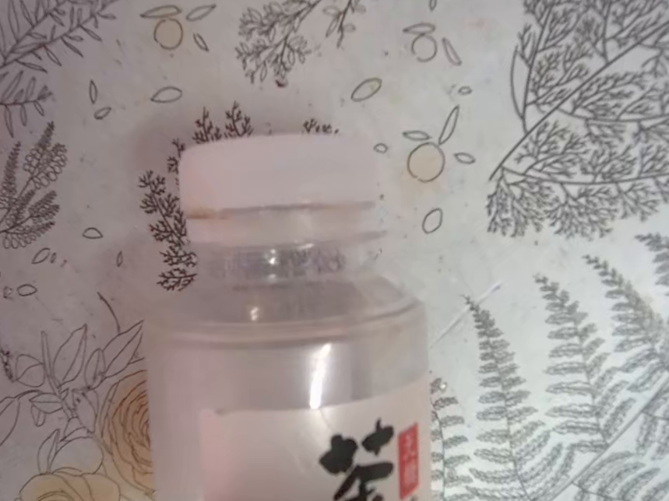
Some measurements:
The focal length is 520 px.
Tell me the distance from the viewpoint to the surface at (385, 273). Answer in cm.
Approximately 13.7 cm.
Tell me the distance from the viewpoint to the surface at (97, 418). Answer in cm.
Approximately 14.2 cm.
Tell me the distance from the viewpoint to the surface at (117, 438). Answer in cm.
Approximately 14.2 cm.
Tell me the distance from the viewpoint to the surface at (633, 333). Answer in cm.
Approximately 13.6 cm.
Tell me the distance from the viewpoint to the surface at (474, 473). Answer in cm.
Approximately 14.0 cm.
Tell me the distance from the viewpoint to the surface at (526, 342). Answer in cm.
Approximately 13.7 cm.
